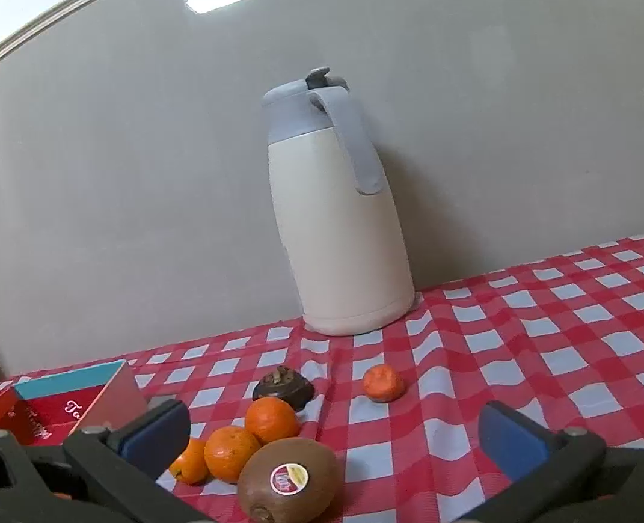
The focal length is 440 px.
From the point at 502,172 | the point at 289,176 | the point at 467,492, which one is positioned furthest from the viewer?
the point at 502,172

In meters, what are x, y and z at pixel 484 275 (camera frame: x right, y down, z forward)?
(0.194, 0.014, 0.510)

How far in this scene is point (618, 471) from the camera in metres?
0.069

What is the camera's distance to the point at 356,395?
0.331 meters

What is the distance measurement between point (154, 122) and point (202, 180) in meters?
0.104

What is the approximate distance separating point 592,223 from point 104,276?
2.228ft

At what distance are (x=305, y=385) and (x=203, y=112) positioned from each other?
14.59 inches

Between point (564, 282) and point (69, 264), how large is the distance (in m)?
0.656

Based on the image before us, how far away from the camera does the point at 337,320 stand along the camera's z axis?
43.9 cm

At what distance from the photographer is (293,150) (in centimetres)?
41.2

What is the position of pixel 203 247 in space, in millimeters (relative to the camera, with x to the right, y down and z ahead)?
(-154, -19, 571)

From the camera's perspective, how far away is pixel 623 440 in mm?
191

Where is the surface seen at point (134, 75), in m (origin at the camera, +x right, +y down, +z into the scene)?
(-0.249, -0.253, 0.526)

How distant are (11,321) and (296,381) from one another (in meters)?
0.593

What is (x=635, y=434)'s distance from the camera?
0.191 metres

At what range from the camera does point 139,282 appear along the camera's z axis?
0.590m

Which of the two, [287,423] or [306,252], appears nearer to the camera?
[287,423]

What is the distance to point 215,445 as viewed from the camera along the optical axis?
0.847 ft

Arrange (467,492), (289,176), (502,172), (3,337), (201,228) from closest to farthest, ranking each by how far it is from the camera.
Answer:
(467,492) → (289,176) → (502,172) → (201,228) → (3,337)

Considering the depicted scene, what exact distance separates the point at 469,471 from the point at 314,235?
0.869ft

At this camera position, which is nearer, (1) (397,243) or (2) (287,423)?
(2) (287,423)

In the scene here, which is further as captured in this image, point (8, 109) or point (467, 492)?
point (8, 109)

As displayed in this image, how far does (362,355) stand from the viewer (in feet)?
1.296
